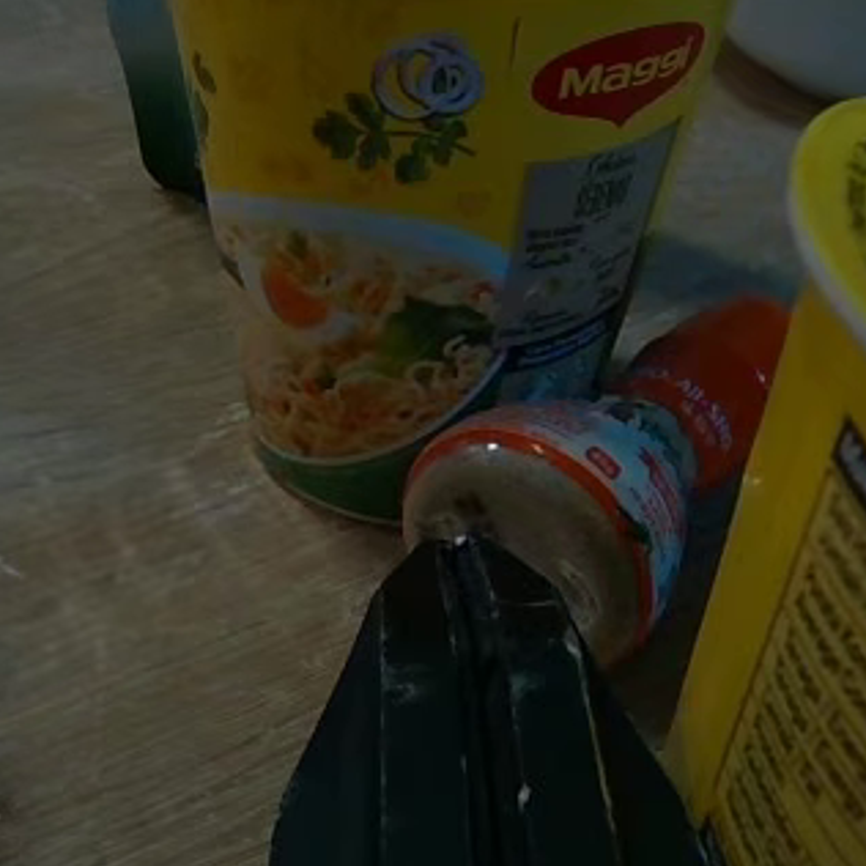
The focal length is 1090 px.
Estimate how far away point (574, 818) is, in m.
0.069
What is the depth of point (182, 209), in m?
0.302
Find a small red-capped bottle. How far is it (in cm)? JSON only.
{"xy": [579, 486], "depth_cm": 15.9}
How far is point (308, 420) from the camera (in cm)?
19.6
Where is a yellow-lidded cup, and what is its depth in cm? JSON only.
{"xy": [439, 116], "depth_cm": 14.8}
